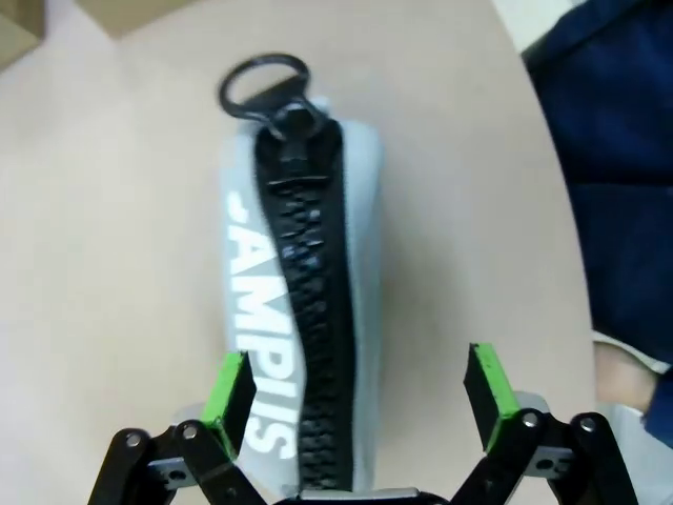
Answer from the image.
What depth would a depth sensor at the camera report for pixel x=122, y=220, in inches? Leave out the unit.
8.2
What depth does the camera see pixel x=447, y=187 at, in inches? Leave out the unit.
8.9
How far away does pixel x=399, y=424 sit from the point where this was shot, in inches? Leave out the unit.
9.3
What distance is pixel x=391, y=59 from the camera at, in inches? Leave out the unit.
8.5
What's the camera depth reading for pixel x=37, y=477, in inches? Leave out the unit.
8.5
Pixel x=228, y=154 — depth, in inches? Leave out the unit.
8.1
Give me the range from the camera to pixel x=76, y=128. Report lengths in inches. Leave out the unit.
7.8
